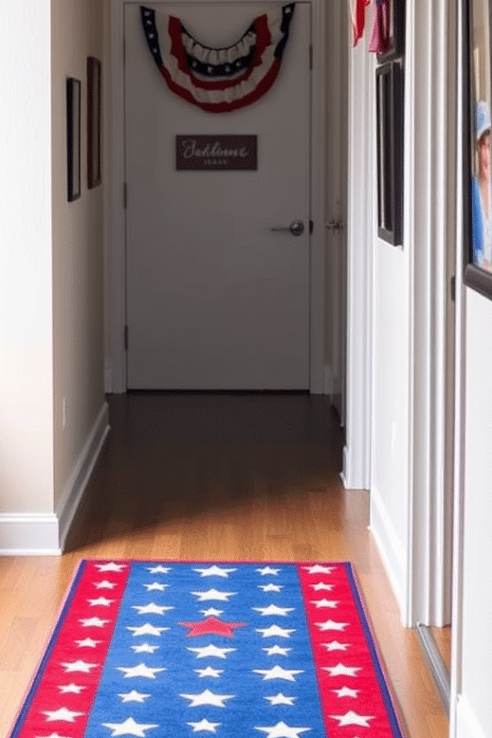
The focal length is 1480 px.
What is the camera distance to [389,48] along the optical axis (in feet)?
14.7

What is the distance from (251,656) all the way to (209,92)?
411 centimetres

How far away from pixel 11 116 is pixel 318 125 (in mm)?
3010

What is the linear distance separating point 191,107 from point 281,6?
677 mm

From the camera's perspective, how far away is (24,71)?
4692 millimetres

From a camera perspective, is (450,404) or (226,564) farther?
(226,564)

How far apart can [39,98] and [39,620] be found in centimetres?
166

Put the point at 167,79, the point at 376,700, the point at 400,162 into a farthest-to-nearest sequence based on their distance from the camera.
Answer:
the point at 167,79, the point at 400,162, the point at 376,700

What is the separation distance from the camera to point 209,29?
7.38 m

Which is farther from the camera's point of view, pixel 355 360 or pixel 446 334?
pixel 355 360

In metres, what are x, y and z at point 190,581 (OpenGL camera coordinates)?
(-0.17, -0.66, -4.62)

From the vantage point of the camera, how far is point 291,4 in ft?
24.0

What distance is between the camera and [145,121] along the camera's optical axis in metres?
7.48

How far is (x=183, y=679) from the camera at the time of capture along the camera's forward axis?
3.78 meters

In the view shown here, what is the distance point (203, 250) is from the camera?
7.54m

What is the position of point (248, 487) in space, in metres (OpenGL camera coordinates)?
(0.01, -0.46, -5.79)

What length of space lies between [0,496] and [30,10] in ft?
5.23

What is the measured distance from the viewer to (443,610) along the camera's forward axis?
4.17 metres

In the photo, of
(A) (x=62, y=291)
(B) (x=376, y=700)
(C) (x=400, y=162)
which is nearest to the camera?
(B) (x=376, y=700)

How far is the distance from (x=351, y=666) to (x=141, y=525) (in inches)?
60.7

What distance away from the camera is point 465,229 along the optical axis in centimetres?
305

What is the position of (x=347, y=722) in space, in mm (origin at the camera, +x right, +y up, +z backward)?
(233, -815, -3498)
